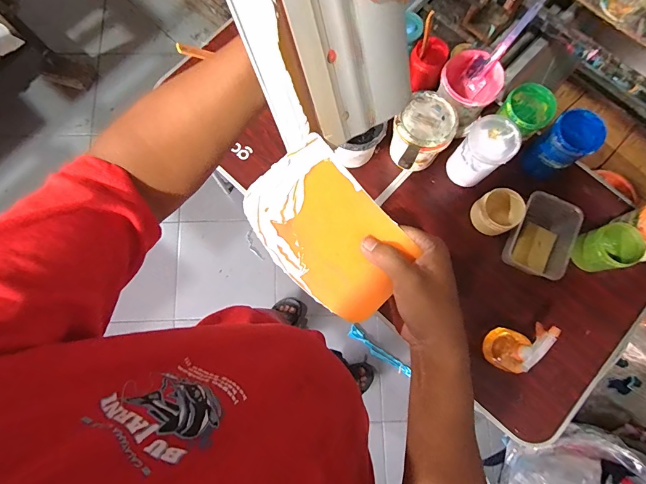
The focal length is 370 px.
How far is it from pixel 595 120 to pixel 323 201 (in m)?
0.72

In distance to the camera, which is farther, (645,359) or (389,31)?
(645,359)

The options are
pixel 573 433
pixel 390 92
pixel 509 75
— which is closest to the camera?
pixel 390 92

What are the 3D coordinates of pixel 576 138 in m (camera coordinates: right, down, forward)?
(0.506, -0.207, 0.733)

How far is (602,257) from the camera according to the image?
0.73 metres

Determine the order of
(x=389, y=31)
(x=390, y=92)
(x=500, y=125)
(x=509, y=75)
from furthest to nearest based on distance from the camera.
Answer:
(x=509, y=75) > (x=500, y=125) > (x=390, y=92) > (x=389, y=31)

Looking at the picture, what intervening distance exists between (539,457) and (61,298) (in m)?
1.39

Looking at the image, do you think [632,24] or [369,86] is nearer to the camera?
[369,86]

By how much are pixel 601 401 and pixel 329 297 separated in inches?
61.66

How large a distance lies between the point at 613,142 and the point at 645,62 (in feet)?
0.99

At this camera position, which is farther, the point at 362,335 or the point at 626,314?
the point at 362,335

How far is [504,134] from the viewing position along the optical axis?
0.74 meters

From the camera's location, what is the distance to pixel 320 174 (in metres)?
0.31

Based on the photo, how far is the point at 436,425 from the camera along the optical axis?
1.026 feet

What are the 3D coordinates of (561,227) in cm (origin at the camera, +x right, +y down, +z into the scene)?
(52.3, -3.2, 80.2)

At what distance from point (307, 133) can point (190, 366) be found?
0.22 metres

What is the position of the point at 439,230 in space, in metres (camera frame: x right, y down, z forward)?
(0.261, -0.026, 0.823)

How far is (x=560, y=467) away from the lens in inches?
43.40

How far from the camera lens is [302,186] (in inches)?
12.14

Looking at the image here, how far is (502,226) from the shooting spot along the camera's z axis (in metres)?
0.78

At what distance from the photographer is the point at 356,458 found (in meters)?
0.36

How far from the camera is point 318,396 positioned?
1.245ft

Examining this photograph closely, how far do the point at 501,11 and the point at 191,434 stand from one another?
108.5 centimetres
